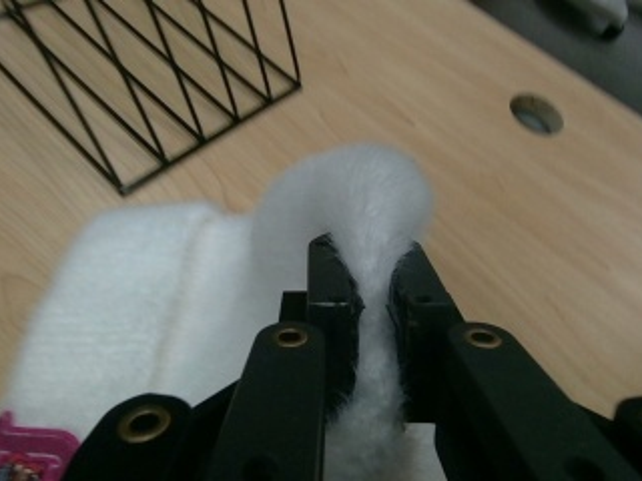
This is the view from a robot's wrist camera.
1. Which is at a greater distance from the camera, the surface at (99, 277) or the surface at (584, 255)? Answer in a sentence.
Between the surface at (99, 277) and the surface at (584, 255), the greater distance from the camera belongs to the surface at (584, 255).
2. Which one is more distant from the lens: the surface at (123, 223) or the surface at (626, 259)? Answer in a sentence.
Of the surface at (123, 223) and the surface at (626, 259), the more remote from the camera is the surface at (626, 259).
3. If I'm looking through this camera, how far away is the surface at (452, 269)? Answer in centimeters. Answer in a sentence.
The surface at (452, 269) lies at roughly 28.3 cm from the camera.
